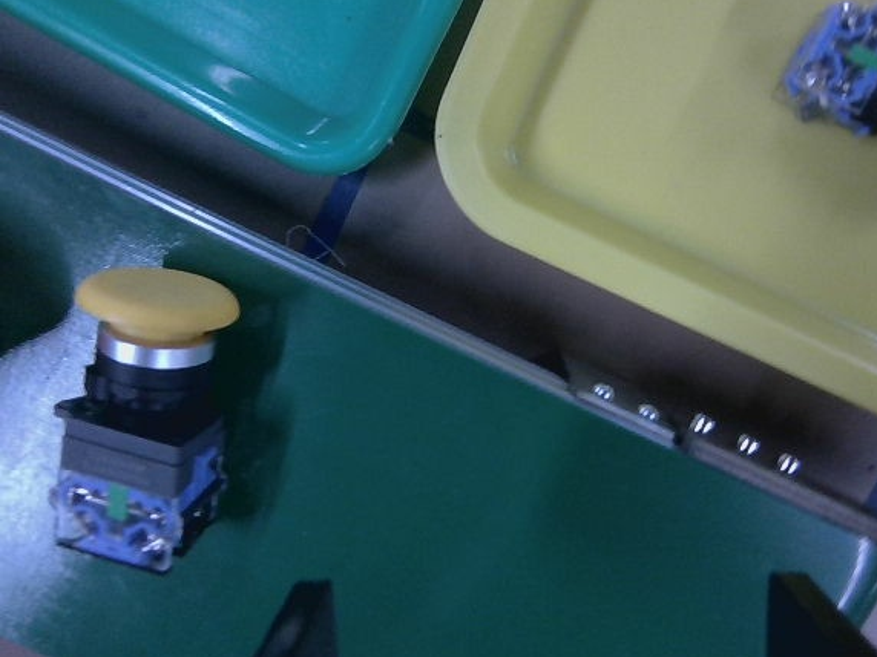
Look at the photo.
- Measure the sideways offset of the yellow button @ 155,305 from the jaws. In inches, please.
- 3.9 inches to the left.
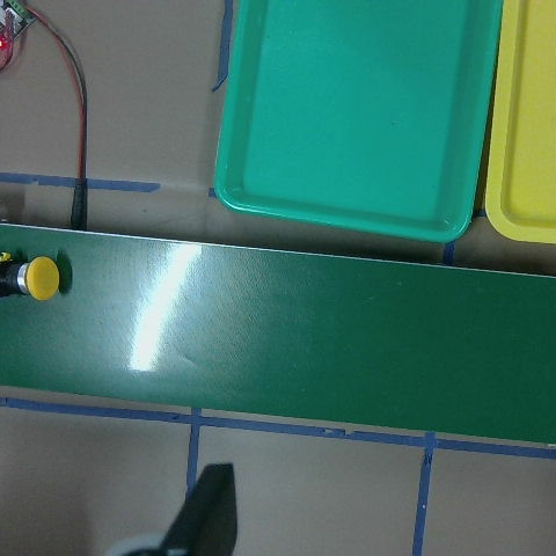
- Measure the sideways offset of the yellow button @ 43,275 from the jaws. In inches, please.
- 11.5 inches to the left.
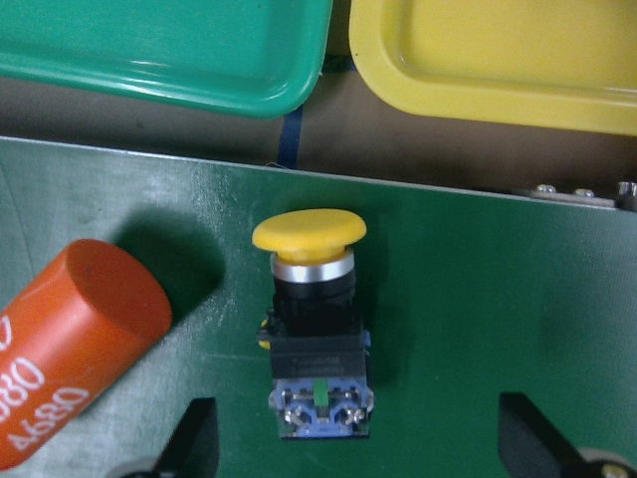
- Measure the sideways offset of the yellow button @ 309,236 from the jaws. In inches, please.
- 0.6 inches to the left.
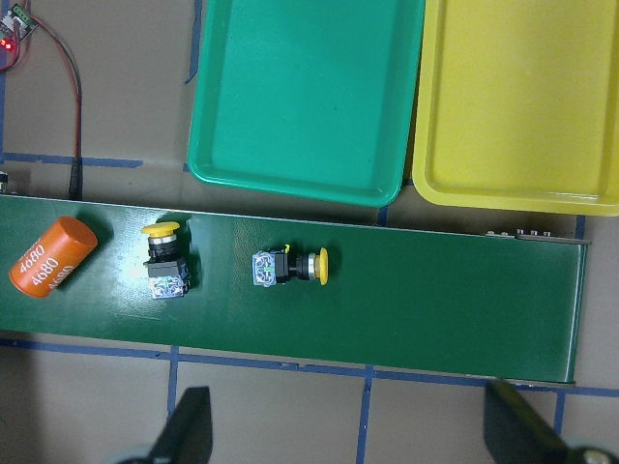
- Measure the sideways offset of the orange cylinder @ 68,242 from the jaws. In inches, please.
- 10.4 inches to the left.
